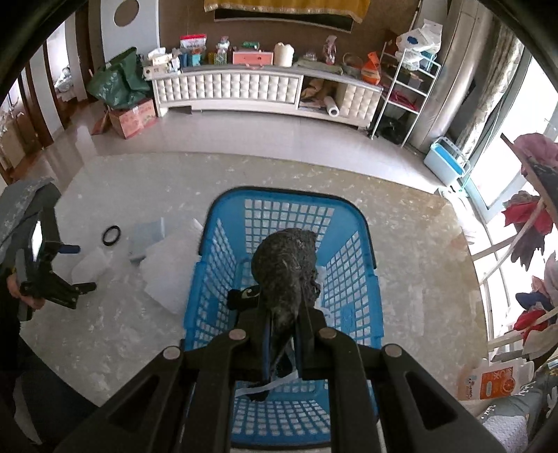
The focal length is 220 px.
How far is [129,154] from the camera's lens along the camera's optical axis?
0.446 metres

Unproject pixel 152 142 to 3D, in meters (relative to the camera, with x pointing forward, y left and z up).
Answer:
(1.123, 0.838, 0.623)

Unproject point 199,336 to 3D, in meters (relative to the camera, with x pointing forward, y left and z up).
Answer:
(0.169, 0.073, -0.089)

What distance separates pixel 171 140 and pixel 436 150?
191.6 centimetres

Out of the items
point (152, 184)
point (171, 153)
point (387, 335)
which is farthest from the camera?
point (171, 153)

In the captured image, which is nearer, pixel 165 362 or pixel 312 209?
pixel 165 362

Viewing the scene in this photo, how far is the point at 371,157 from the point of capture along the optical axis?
4.127 ft

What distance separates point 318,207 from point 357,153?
1.222m

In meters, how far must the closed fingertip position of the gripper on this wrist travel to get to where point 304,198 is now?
0.140

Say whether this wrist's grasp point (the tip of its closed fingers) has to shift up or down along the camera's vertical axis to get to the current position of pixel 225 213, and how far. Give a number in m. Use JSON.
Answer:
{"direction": "up", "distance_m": 0.063}

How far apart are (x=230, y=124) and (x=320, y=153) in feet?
2.091

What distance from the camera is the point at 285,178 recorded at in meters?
0.436

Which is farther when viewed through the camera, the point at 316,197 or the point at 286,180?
the point at 286,180

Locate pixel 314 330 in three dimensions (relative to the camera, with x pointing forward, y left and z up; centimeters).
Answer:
(8.5, -1.4, -4.0)

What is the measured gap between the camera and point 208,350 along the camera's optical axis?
68mm

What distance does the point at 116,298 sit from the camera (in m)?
0.263

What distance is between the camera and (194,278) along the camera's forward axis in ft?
0.588

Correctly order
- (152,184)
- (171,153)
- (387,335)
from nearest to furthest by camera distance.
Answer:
(387,335) < (152,184) < (171,153)

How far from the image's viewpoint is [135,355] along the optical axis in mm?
224

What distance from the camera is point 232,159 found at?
45.3 centimetres

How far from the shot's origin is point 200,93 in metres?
1.188

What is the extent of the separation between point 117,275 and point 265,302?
32.8cm

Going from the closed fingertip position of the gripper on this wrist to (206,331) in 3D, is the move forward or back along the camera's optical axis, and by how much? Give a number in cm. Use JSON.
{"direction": "forward", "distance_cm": 5.4}

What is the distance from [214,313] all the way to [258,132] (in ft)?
4.179

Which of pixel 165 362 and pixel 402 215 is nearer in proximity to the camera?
pixel 165 362

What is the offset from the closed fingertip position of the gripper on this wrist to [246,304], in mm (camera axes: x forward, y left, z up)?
(106, 40, -40)

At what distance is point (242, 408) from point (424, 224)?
50.5 centimetres
